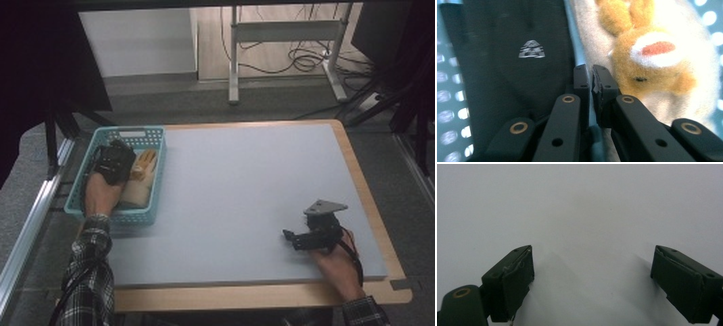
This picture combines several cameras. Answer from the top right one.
Is the orange nose seen at column 659, row 48 nearer than 47mm to the camera or not?
=> no
I'd like the distance from the camera to the black cloth seen at column 514, row 68. (in mm) No need to be exact.
=> Somewhere near 106mm.
distance from camera to the point at column 642, row 11, in mm? No need to be exact.
=> That's 110mm.
How much distance separates the camera from the point at column 601, row 26, in mm? No need to be exact.
=> Depth: 111mm.
Along the viewing direction, how far away is the point at column 621, row 98, in mm? No need to be exact.
=> It's roughly 79mm from the lens.
Please tell me the depth of the point at column 676, row 108 as seen from the camera. (in mm) No need to be exact.
=> It's roughly 104mm from the lens.
Kindly provide the distance between the point at column 676, row 108 and the orange nose seen at column 659, row 48. (in mm) No need to be exact.
=> Close to 45mm.
